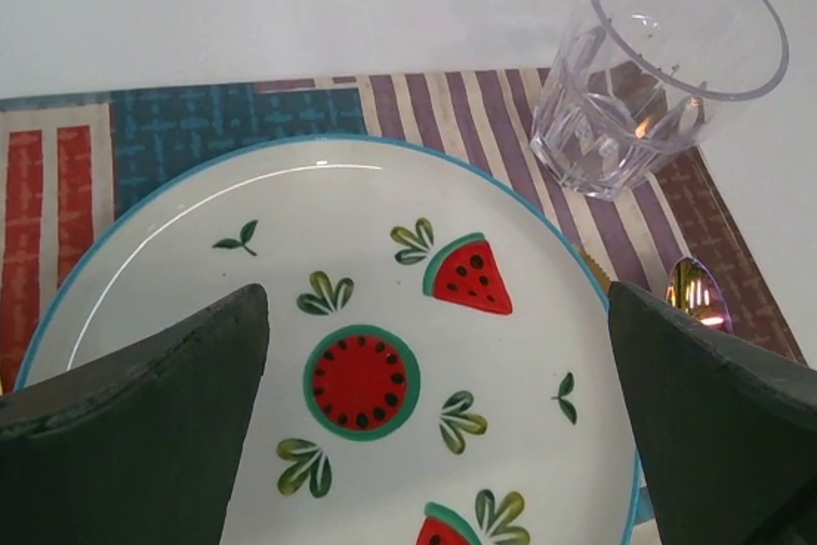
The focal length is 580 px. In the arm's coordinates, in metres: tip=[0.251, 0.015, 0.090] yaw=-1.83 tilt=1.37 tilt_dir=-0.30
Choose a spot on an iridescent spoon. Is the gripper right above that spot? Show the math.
Iridescent spoon: pixel (696, 293)
Going straight down, the gripper lands at: (399, 370)
Offset right in the picture ≈ 0.125 m
Offset up in the picture ≈ 0.036 m
Picture right, in the arm's axes = (cos(yaw), sin(yaw)) = (cos(-1.83), sin(-1.83)) = (-0.256, -0.967)
Picture up, in the arm's axes = (-sin(yaw), cos(yaw)) = (0.967, -0.256)
Move = offset right · picture right + offset up · picture up = 0.125 · (-0.256, -0.967) + 0.036 · (0.967, -0.256) = (0.003, -0.130) m
New position = tip + move = (0.251, 0.015) + (0.003, -0.130) = (0.254, -0.115) m
Length of the move = √(0.003² + (-0.130)²) = 0.130 m
Lined up (within 0.02 m)? 0.130 ≥ 0.02, so no
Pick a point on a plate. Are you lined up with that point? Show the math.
Plate: pixel (438, 434)
Going straight down, the gripper lands at: (399, 370)
Offset right in the picture ≈ 0.015 m
Offset up in the picture ≈ -0.022 m
Picture right, in the arm's axes = (cos(yaw), sin(yaw)) = (cos(-1.83), sin(-1.83)) = (-0.256, -0.967)
Picture up, in the arm's axes = (-sin(yaw), cos(yaw)) = (0.967, -0.256)
Move = offset right · picture right + offset up · picture up = 0.015 · (-0.256, -0.967) + (-0.022) · (0.967, -0.256) = (-0.025, -0.009) m
New position = tip + move = (0.251, 0.015) + (-0.025, -0.009) = (0.226, 0.006) m
Length of the move = √((-0.025)² + (-0.009)²) = 0.027 m
Lined up (within 0.02 m)? 0.027 ≥ 0.02, so no
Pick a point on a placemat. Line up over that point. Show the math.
Placemat: pixel (58, 163)
Going straight down, the gripper lands at: (399, 370)
Offset right in the picture ≈ -0.139 m
Offset up in the picture ≈ 0.076 m
Picture right, in the arm's axes = (cos(yaw), sin(yaw)) = (cos(-1.83), sin(-1.83)) = (-0.256, -0.967)
Picture up, in the arm's axes = (-sin(yaw), cos(yaw)) = (0.967, -0.256)
Move = offset right · picture right + offset up · picture up = -0.139 · (-0.256, -0.967) + 0.076 · (0.967, -0.256) = (0.109, 0.115) m
New position = tip + move = (0.251, 0.015) + (0.109, 0.115) = (0.360, 0.130) m
Length of the move = √(0.109² + 0.115²) = 0.158 m
Lined up before the move (within 0.02 m)? 0.158 ≥ 0.02, so no
